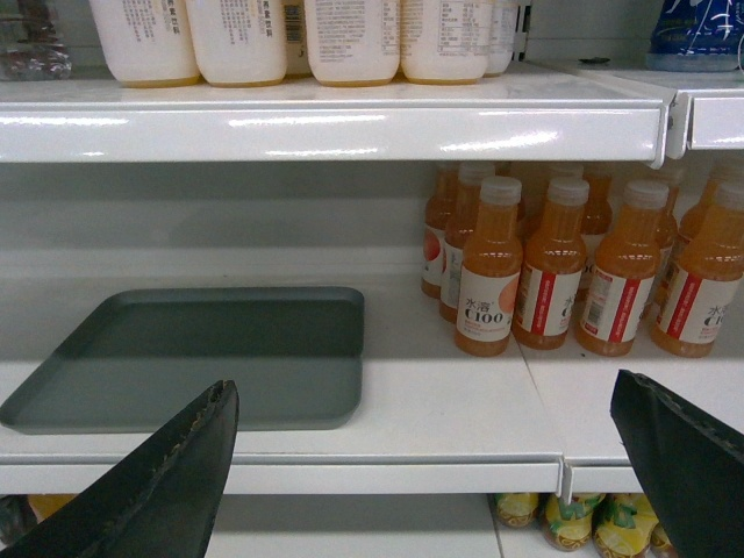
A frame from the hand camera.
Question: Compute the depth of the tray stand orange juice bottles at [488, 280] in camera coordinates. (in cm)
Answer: 49.5 cm

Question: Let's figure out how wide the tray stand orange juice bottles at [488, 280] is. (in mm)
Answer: 60 mm

